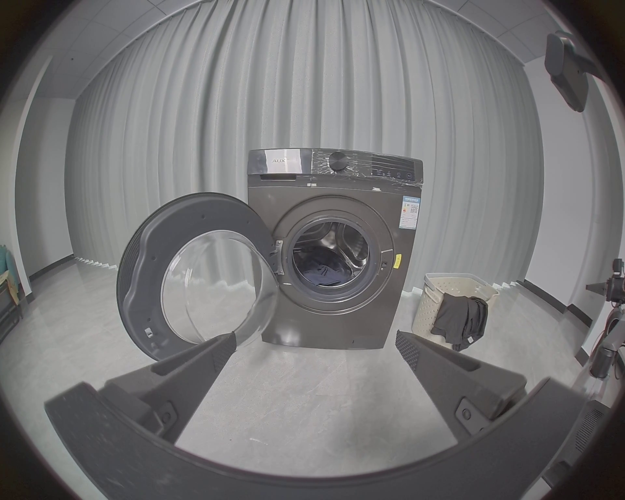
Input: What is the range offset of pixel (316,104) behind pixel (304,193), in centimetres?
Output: 33.5
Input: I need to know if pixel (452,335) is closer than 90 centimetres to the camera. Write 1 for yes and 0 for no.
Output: 1
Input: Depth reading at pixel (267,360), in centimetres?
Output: 66.1
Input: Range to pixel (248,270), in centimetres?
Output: 47.0
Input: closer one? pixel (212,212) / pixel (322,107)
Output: pixel (212,212)
